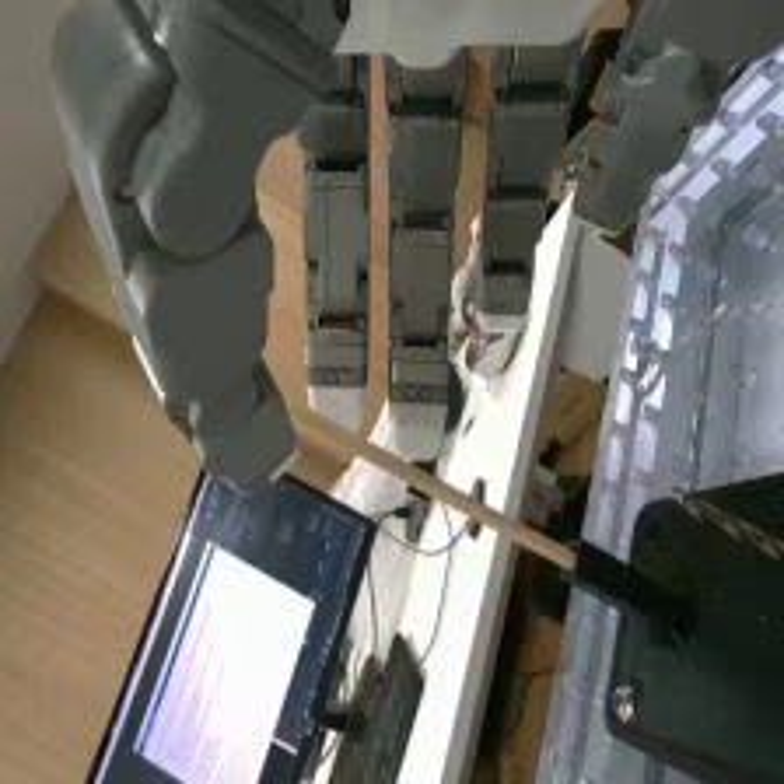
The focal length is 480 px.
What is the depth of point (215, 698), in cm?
80.5
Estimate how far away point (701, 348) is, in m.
0.222
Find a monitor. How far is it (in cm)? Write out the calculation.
Position in the image: (236, 663)
Edges: (153, 615), (330, 681)
Apparent size = √((330 − 153)² + (681 − 615)²) = 189 px
Physical size ≈ 32.1 cm
Depth = focal length × physical size ÷ apparent size = 480 × 32.1 ÷ 189 = 81.5 cm
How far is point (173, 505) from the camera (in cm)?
245.1
